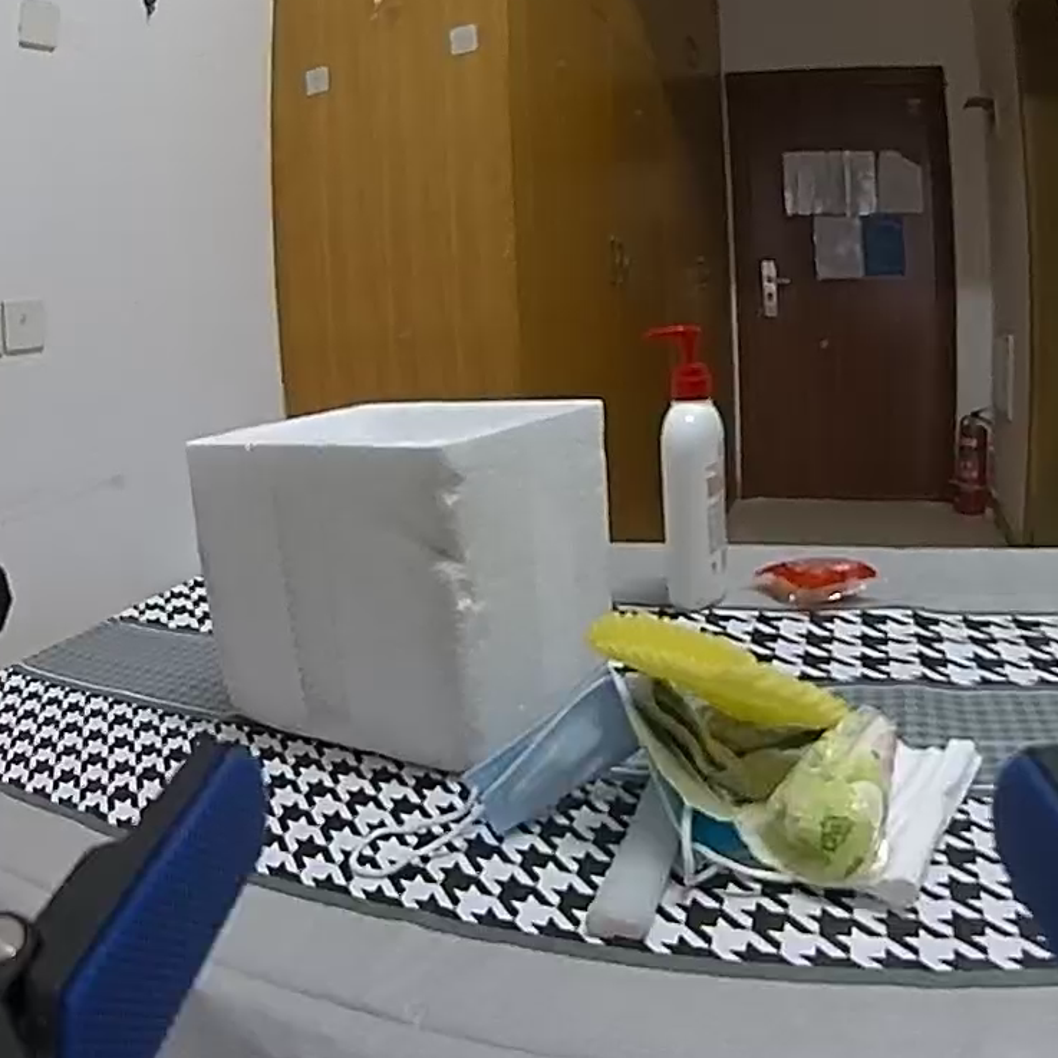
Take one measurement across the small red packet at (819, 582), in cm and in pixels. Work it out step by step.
Real size ≈ 8.8 cm
Edge pixels: (755, 582), (872, 582)
Apparent size = 872 - 755 = 117 px
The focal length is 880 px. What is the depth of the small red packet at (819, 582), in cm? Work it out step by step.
Distance = focal length × real size / apparent size = 880 × 8.8 / 117 = 66.2 cm
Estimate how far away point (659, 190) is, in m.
2.770
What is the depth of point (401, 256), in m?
1.725
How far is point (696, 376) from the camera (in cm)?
61.5
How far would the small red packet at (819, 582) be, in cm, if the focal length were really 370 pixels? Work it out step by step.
Distance = focal length × real size / apparent size = 370 × 8.8 / 117 = 27.8 cm
